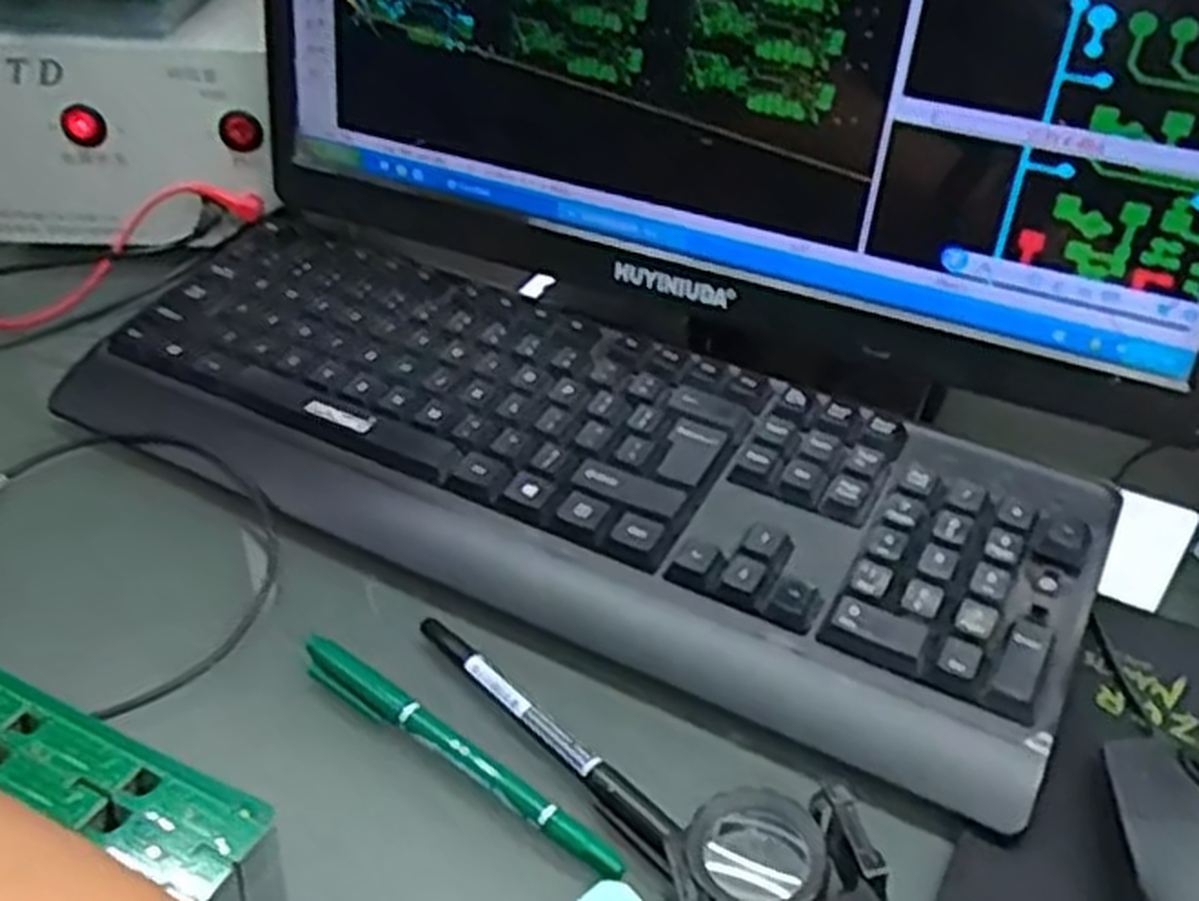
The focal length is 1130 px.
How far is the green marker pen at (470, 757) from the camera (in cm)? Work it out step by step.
Edges: (305, 644), (625, 874)
Actual size across the view ≈ 13.0 cm
Size in pixels = √((625 − 305)² + (874 − 644)²) = 394 px
Depth = focal length × actual size ÷ size in pixels = 1130 × 13.0 ÷ 394 = 37.3 cm
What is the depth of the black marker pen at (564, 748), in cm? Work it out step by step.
Edges: (423, 619), (669, 867)
Actual size across the view ≈ 12.0 cm
Size in pixels = √((669 − 423)² + (867 − 619)²) = 349 px
Depth = focal length × actual size ÷ size in pixels = 1130 × 12.0 ÷ 349 = 38.9 cm
